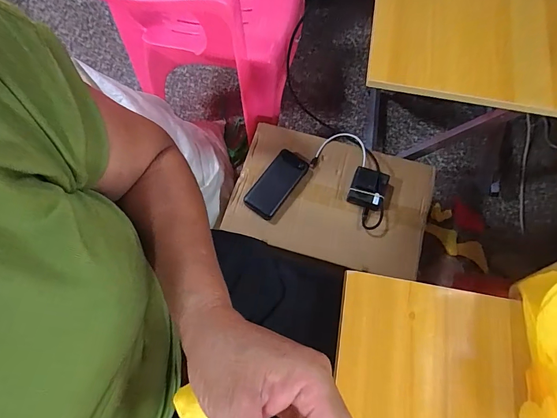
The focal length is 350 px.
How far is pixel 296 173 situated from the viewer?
75.5cm

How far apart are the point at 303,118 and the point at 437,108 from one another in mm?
421

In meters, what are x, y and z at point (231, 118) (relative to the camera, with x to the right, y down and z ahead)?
(-0.139, -0.269, 1.021)

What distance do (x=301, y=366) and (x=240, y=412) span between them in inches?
1.48

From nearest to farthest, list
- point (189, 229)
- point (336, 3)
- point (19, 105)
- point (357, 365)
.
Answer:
1. point (19, 105)
2. point (189, 229)
3. point (357, 365)
4. point (336, 3)

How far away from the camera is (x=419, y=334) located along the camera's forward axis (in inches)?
14.73

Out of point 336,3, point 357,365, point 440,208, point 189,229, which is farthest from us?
point 336,3

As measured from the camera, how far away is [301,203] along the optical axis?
0.766 metres

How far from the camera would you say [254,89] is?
2.594 ft

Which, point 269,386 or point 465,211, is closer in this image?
point 269,386

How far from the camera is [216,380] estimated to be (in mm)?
182

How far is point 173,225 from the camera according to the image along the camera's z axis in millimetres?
273

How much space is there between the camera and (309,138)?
818 mm

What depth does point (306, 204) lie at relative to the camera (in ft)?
2.518

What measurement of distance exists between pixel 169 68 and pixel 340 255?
0.573m

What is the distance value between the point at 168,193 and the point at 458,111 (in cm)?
106.2

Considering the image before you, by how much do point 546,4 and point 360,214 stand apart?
17.36 inches

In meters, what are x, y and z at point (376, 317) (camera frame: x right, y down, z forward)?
(0.104, 0.116, 0.376)

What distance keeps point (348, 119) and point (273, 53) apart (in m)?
0.372

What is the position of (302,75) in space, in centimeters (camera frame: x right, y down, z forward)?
(7.7, -42.9, 112.4)

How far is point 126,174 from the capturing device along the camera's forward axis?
0.277m

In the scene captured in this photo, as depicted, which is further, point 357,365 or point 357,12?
point 357,12
